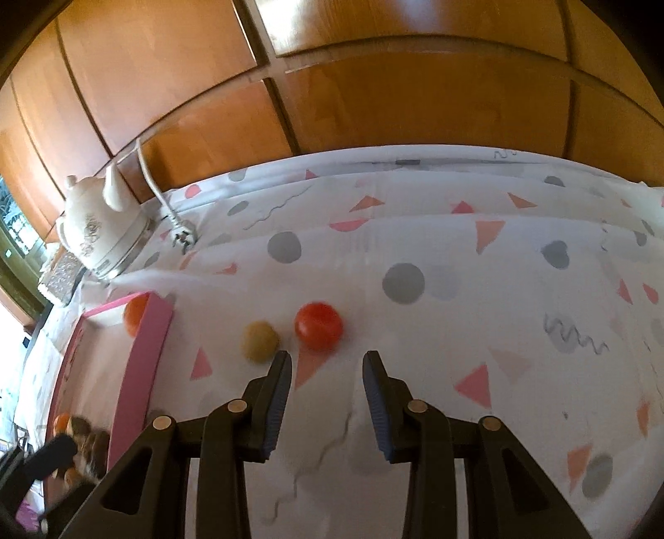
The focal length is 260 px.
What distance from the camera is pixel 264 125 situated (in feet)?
0.906

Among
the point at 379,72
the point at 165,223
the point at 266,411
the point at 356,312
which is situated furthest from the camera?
the point at 165,223

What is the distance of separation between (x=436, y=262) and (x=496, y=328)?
64 mm

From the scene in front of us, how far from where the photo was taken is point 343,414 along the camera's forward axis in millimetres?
129

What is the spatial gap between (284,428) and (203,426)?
0.077 meters

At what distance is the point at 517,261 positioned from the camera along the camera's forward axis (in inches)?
6.04

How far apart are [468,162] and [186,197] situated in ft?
1.293

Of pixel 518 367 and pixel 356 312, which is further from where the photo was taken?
pixel 356 312

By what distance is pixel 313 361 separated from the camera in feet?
0.505

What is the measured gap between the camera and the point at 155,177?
0.358 meters

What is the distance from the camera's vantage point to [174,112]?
26.1 centimetres

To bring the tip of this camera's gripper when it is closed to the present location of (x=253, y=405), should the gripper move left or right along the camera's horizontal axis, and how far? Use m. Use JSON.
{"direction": "left", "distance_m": 0.026}

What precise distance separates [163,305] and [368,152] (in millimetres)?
273

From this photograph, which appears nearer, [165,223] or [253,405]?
[253,405]

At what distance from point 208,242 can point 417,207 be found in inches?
8.90

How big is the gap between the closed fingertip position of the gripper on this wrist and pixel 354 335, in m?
0.035

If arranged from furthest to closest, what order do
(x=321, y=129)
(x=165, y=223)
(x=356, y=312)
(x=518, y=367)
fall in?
(x=165, y=223) → (x=321, y=129) → (x=356, y=312) → (x=518, y=367)

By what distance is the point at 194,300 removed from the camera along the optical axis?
209mm

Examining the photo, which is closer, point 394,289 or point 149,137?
point 394,289

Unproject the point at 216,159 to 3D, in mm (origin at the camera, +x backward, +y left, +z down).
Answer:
(-326, 167, -197)

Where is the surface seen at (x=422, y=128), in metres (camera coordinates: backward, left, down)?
(-0.243, -0.115, -0.191)

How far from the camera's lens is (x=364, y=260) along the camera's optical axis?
19.0 centimetres

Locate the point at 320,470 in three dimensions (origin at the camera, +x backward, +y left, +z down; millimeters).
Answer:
(-111, 3, 96)

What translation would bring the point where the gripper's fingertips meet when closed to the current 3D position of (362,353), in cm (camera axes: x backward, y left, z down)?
(-2.1, -2.1, 0.2)

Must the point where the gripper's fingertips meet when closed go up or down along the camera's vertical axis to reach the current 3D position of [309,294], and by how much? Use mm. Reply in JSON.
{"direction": "up", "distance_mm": 32}

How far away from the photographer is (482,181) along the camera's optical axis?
0.704 feet

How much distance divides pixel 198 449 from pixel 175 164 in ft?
1.421
